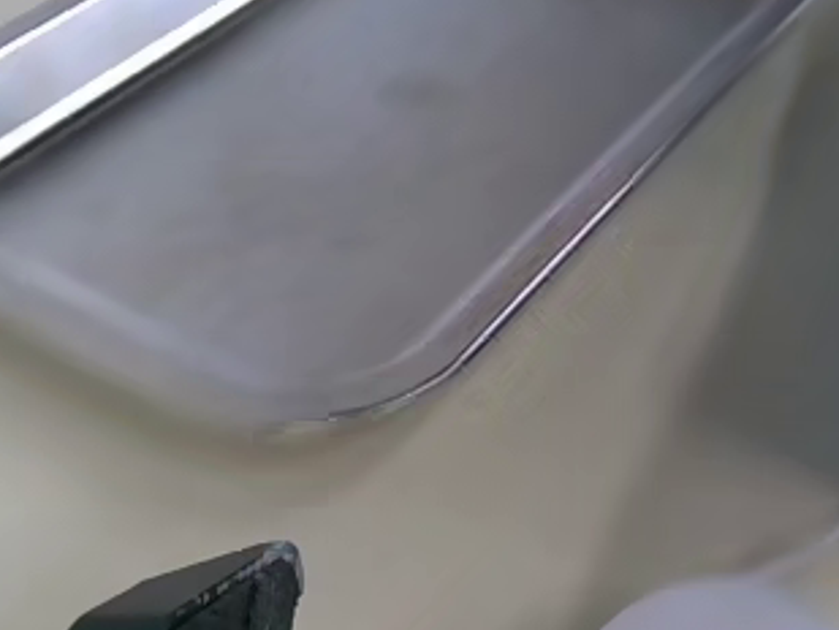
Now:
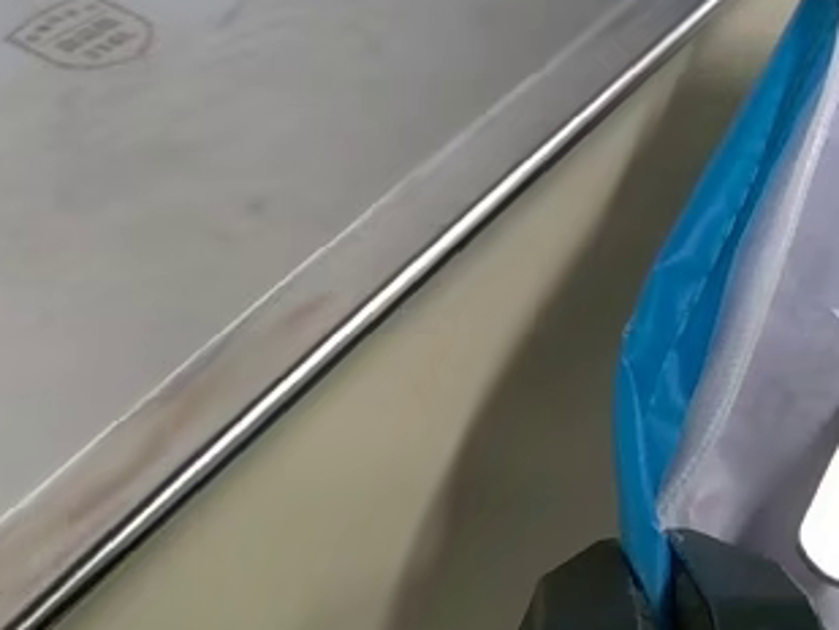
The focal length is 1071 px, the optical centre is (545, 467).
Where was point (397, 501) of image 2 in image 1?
[631, 281]
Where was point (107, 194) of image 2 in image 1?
[458, 163]
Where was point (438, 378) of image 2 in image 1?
[641, 233]
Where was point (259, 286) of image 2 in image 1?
[547, 199]
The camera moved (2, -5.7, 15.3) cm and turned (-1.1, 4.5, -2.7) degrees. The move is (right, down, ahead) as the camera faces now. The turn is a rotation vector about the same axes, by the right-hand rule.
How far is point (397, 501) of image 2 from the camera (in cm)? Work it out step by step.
In image 1: (631, 281)
Lens distortion: small
Without the rotation = (631, 281) rotated by (1.1, -4.5, 2.7) degrees = (556, 263)
Disparity in y = 263 − 501 = -238 px
Pixels from centre = 263 − 467 = -204 px
Depth = (focal length × move down − pixels from centre × move ahead) / disparity = (1071 × (-5.7) − (-204) × 15.3) / (-238) = (-6104.7 − (-3121.2)) / (-238) = -2983.5 / (-238) = 12.5 cm
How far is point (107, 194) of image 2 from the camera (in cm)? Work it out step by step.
In image 1: (458, 163)
Lens distortion: small
Without the rotation = (458, 163) rotated by (1.1, -4.5, 2.7) degrees = (387, 132)
Disparity in x = 387 − 107 = 280 px
Pixels from centre = 387 − 545 = -158 px
Depth = (focal length × move right − pixels from centre × move ahead) / disparity = (1071 × 2 − (-158) × 15.3) / 280 = (2142 − (-2417.4)) / 280 = 4559.4 / 280 = 16.3 cm
